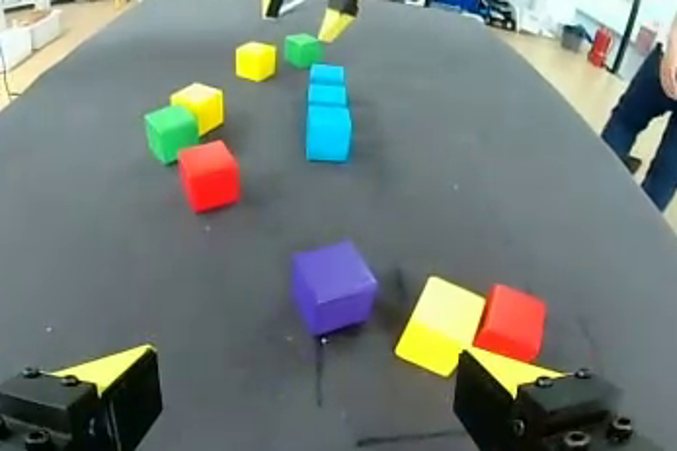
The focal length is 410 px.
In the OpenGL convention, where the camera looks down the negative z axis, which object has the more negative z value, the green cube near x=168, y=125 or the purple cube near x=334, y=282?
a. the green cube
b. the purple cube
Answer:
a
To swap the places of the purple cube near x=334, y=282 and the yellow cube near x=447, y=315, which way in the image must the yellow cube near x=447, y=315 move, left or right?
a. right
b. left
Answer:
b
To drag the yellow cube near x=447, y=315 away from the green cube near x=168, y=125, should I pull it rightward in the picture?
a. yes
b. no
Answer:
a
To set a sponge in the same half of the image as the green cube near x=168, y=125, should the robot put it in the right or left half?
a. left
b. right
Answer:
a
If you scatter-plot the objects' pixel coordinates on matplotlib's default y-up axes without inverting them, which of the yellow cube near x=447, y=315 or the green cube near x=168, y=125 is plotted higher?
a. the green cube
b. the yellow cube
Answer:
b
